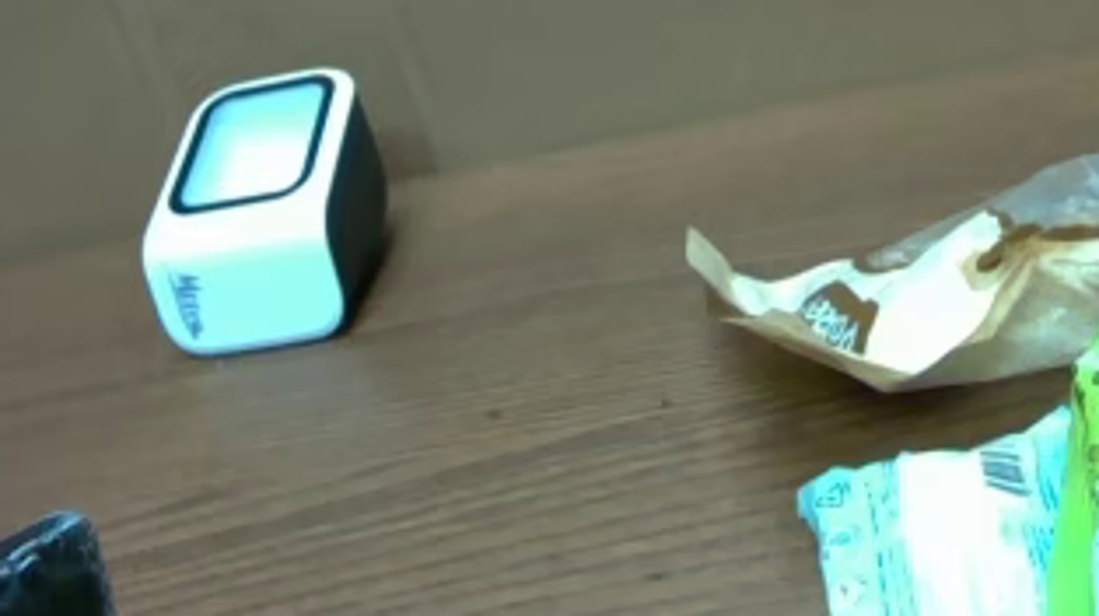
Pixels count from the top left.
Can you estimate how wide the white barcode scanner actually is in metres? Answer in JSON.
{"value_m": 0.112}

